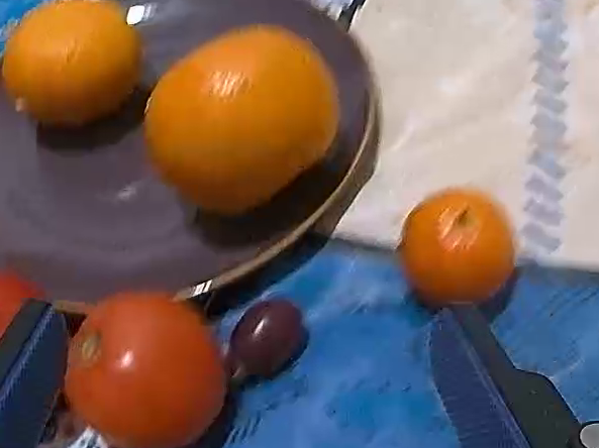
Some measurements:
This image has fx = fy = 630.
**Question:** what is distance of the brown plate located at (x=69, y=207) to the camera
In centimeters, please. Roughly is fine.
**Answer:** around 25 centimeters

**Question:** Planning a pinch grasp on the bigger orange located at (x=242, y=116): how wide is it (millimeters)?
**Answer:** around 66 millimeters

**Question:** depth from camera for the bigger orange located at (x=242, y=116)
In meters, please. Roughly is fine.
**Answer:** around 0.19 meters

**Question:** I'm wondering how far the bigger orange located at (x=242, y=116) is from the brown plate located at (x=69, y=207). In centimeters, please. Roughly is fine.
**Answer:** around 10 centimeters

